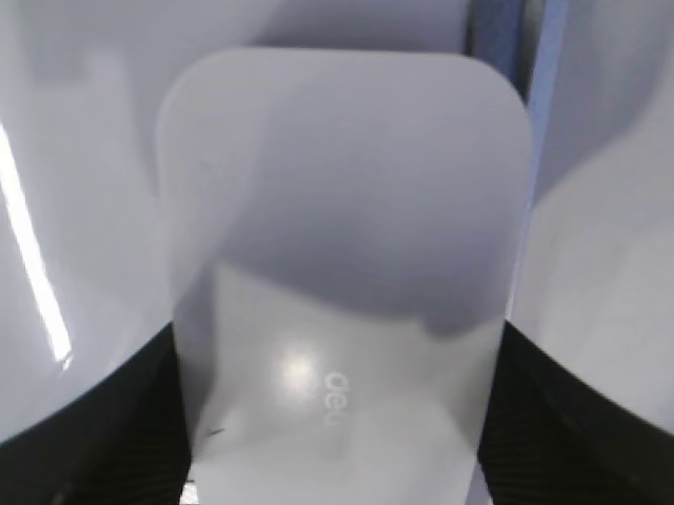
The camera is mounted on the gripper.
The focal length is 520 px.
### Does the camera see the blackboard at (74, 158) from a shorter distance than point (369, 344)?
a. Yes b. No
b.

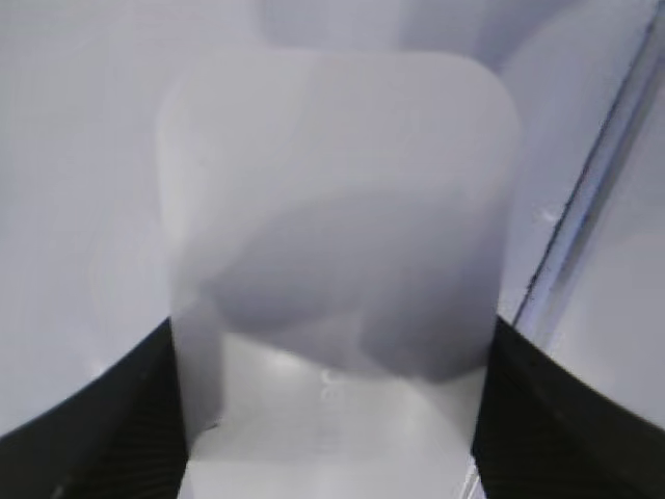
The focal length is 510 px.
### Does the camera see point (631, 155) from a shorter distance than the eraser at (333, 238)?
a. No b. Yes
a.

